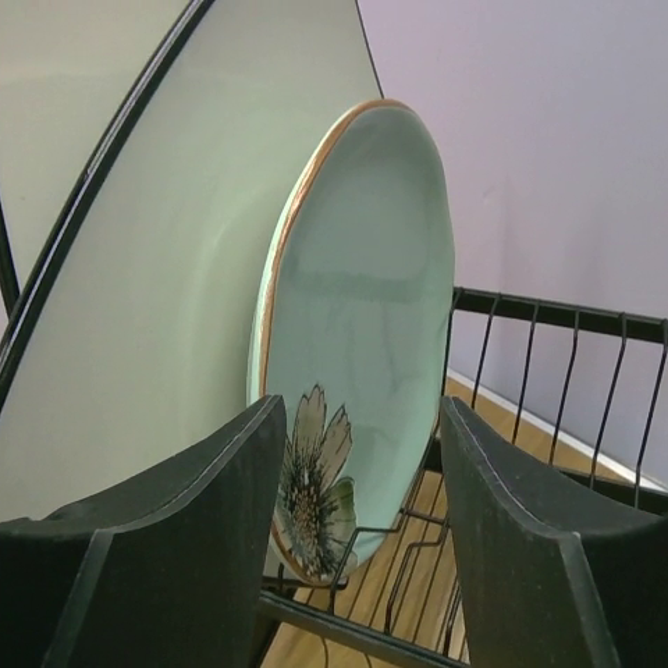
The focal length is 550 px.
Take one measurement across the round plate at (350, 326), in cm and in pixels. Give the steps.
Physical span ≈ 17.9 cm
Edge pixels: (323, 582), (375, 100)
Span in pixels = √((375 − 323)² + (582 − 100)²) = 485 px
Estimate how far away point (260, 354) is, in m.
0.148
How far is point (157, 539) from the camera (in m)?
0.067
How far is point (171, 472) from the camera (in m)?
0.092
